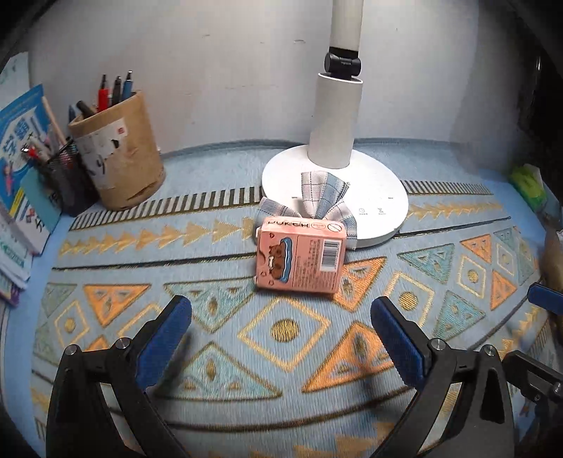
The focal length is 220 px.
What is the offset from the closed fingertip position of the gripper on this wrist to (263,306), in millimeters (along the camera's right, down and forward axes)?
(-11, 15, 16)

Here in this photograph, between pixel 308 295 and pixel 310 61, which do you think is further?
pixel 310 61

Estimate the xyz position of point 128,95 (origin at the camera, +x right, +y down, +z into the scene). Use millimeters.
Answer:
(-152, -142, 145)

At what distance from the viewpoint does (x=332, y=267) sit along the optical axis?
137mm

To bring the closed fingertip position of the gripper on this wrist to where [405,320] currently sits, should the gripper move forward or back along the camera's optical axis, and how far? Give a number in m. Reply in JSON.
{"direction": "back", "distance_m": 0.050}

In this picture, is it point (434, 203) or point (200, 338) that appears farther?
point (434, 203)

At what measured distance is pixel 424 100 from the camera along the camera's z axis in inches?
9.08

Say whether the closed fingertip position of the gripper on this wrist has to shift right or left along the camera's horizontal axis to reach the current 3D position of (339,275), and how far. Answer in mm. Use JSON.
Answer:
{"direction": "right", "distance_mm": 40}

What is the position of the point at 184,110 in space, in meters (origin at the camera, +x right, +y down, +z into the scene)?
(-0.119, -0.158, 0.222)

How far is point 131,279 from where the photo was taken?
15.5 cm

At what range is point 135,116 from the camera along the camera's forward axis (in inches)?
6.23

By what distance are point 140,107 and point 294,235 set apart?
204 millimetres

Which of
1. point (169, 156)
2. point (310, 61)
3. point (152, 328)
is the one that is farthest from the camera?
point (169, 156)

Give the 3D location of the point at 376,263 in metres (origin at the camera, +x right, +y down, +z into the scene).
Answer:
(0.083, 0.024, 0.170)

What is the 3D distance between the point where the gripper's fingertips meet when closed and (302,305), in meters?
0.028

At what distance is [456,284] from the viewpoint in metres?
0.151

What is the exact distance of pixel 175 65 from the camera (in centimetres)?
17.3

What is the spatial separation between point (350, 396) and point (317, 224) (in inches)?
4.63

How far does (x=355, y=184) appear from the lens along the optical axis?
0.690ft

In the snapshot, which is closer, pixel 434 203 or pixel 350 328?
pixel 350 328

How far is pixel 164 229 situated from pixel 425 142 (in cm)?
41.0

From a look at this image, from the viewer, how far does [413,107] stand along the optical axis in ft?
0.792

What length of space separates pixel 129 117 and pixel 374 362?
0.295 metres

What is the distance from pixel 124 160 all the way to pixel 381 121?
1.110 feet

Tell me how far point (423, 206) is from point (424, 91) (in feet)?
0.626

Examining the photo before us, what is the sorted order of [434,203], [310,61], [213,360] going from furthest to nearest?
[434,203] → [310,61] → [213,360]

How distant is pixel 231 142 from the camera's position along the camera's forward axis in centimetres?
26.9
